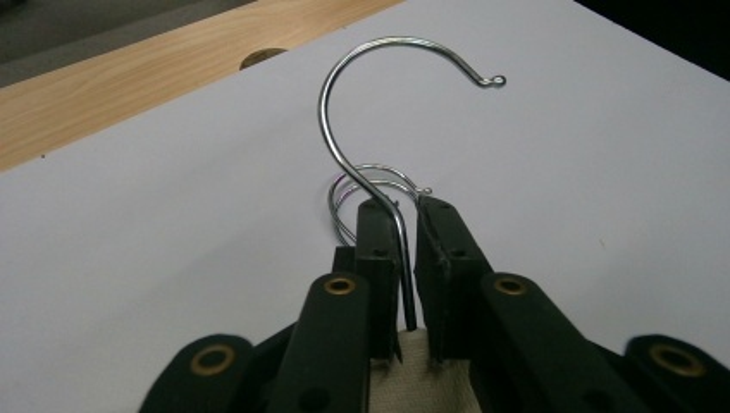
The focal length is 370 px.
distance camera to the spot at (383, 295) (centimetres):
7.8
distance camera to the spot at (52, 191) (centimetres):
17.6
distance camera to the spot at (582, 300) (centimetres):
17.0
